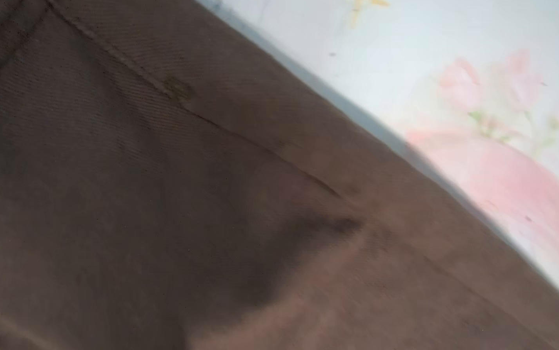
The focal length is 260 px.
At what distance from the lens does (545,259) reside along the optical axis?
0.18 metres

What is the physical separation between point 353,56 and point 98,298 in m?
0.16

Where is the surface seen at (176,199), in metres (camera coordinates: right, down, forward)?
(-0.047, 0.011, 0.115)

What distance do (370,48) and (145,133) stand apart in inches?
4.48

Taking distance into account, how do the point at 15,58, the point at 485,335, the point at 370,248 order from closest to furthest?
the point at 15,58 < the point at 370,248 < the point at 485,335

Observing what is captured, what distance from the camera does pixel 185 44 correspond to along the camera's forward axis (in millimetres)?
113

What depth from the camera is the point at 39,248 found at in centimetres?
9.3

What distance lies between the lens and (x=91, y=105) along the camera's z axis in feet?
0.34

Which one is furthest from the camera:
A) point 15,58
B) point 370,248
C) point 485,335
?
point 485,335

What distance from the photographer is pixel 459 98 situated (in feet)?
0.52

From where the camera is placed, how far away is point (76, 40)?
10.5cm

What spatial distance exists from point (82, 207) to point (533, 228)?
9.53 inches

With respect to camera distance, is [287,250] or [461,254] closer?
[287,250]

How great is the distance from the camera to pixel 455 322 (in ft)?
0.51

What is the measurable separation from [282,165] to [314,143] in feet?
0.06

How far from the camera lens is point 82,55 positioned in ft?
0.34

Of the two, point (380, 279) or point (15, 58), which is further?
point (380, 279)

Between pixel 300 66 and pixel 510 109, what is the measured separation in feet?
0.40

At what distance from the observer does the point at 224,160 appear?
0.12m

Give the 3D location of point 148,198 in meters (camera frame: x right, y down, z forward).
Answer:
(-0.058, 0.010, 0.110)

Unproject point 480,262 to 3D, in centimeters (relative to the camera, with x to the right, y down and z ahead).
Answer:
(11.2, 4.7, 16.1)

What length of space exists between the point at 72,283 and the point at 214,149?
8.1 centimetres

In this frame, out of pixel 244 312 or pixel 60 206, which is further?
pixel 244 312
